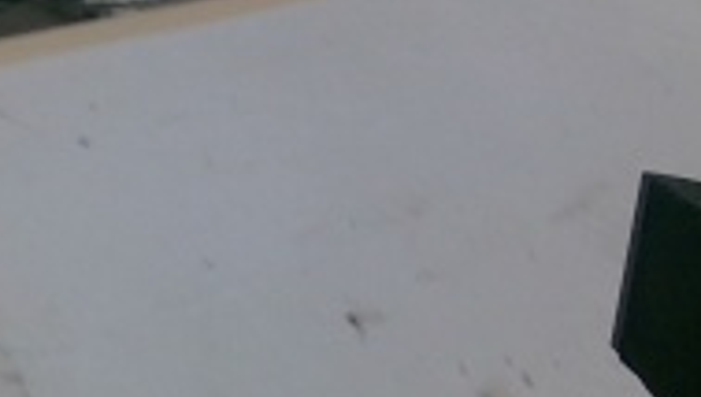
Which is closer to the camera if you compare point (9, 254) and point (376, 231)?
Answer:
Point (9, 254)
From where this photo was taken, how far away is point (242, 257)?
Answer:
Roughly 11.9 in
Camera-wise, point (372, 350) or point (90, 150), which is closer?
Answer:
Point (372, 350)
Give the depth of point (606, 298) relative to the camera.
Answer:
Roughly 12.4 in
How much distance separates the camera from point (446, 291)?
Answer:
Roughly 12.0 in
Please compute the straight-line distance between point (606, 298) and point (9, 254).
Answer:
Roughly 8.7 in
